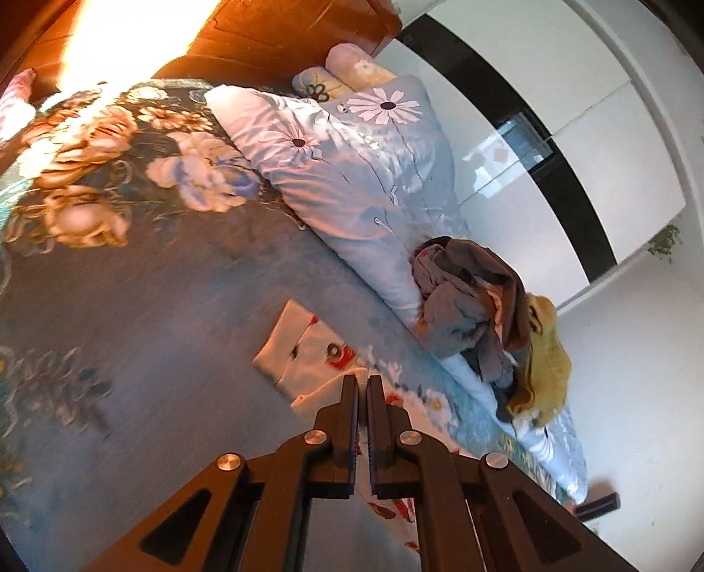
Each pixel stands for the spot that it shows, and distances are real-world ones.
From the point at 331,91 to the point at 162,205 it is 0.83 meters.
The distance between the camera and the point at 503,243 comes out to 1.61 meters.
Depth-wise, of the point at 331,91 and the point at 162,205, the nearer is the point at 162,205.
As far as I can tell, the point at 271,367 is 0.26 meters from the camera.
